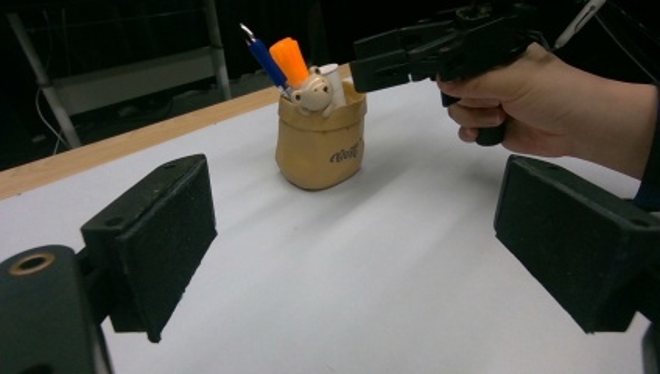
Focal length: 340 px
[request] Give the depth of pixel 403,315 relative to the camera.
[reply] ~20.8 cm.
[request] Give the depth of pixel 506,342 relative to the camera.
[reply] ~19.5 cm.
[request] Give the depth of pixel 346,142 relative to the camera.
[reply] ~29.4 cm.
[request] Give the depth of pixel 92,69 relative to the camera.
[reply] ~165.3 cm.
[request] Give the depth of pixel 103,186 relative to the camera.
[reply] ~31.4 cm.
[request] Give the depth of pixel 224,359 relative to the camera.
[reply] ~18.5 cm.
